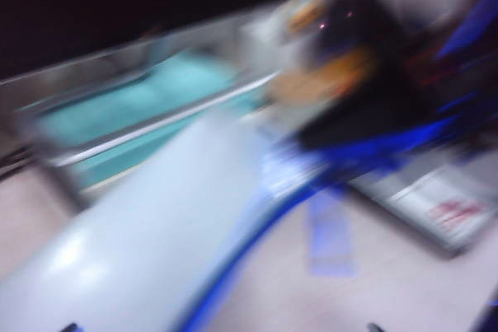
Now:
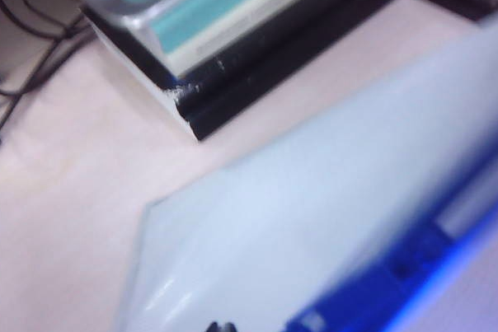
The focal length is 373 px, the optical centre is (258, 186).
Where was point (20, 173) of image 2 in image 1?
out of view
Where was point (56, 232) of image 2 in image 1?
out of view
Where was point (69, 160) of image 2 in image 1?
out of view
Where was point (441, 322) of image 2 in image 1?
out of view
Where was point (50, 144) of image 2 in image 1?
out of view
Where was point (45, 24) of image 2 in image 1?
out of view
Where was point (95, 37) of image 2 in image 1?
[24, 168]
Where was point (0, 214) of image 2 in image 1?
out of view
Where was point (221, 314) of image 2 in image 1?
out of view
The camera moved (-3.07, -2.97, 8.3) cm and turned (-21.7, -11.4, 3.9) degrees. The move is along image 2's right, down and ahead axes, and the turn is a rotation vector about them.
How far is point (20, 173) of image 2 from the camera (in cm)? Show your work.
Same point in image 1: out of view, so can't triangulate
Depth by eye ≈ 37.9 cm
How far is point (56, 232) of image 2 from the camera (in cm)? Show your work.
Same point in image 1: out of view, so can't triangulate
Depth by eye ≈ 33.6 cm
